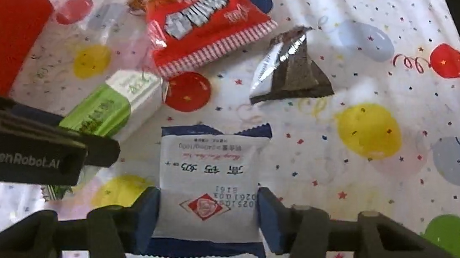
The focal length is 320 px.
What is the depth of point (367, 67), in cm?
22.6
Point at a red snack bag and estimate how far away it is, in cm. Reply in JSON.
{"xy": [199, 18], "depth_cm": 24.2}
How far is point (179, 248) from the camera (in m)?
0.132
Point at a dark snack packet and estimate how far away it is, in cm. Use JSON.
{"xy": [286, 73], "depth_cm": 20.4}
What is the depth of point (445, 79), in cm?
20.8
